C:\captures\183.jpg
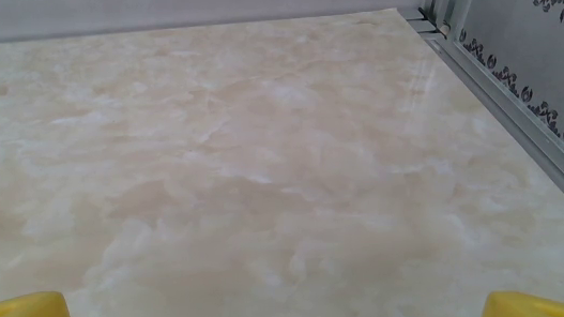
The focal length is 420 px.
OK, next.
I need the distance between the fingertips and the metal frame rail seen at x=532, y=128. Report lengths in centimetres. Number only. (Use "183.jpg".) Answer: 38.2
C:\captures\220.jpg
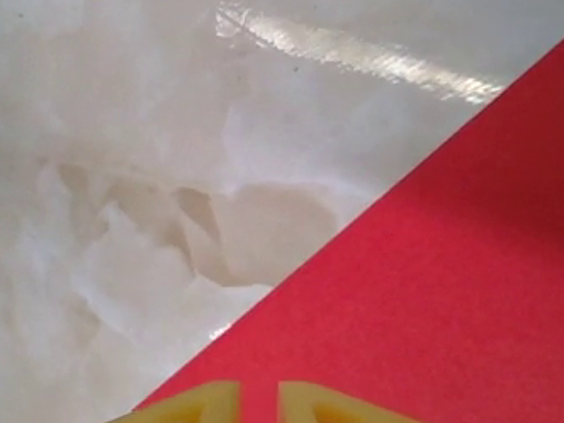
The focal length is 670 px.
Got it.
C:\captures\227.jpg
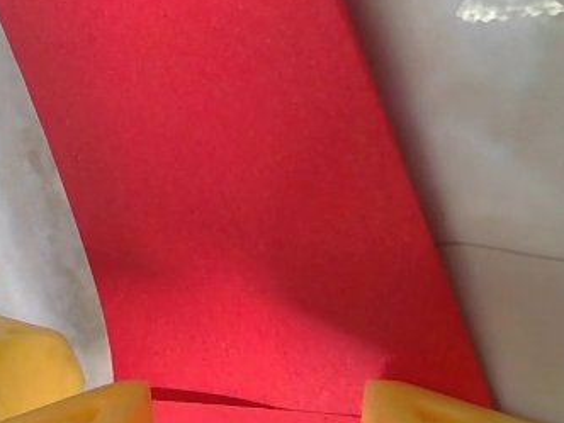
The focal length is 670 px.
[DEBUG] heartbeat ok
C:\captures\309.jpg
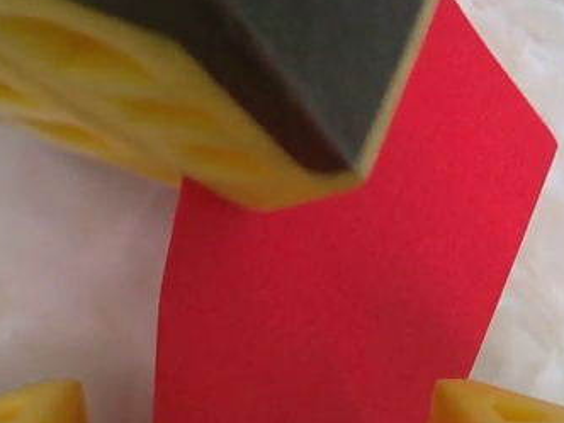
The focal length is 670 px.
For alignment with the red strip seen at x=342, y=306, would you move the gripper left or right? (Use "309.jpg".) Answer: right
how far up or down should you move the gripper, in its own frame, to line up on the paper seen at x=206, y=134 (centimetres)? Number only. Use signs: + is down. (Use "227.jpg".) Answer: -2.9
